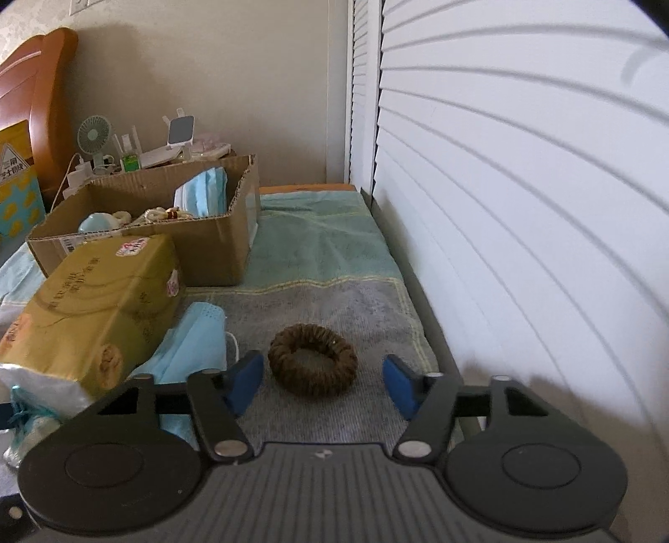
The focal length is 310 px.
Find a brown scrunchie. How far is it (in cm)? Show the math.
Pixel: (300, 379)
Opposite edges: (268, 354), (357, 367)
Size in the image = sqrt((357 - 268)^2 + (367 - 354)^2) = 90 px
True size: about 4.7 cm
Distance from the camera = focal length * true size / size in the image = 310 * 4.7 / 90 = 16.2 cm
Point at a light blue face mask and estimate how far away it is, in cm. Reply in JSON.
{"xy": [200, 196], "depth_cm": 27.4}
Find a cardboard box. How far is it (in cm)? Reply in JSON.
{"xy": [212, 247], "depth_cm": 21.5}
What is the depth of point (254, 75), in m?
0.713
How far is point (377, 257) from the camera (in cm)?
26.3
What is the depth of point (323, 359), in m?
0.171
